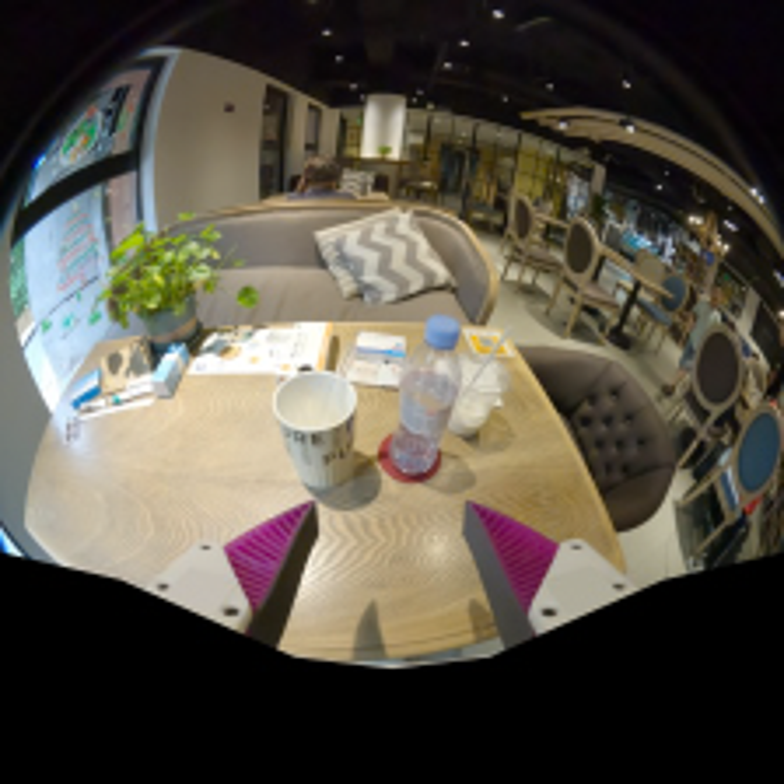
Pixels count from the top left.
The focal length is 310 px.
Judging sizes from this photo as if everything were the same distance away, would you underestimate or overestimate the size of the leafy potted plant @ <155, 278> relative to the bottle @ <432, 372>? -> underestimate
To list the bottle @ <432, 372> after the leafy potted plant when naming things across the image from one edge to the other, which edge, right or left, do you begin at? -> left
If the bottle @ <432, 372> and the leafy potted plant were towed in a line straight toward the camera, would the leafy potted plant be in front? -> no
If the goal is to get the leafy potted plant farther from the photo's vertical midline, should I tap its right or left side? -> right
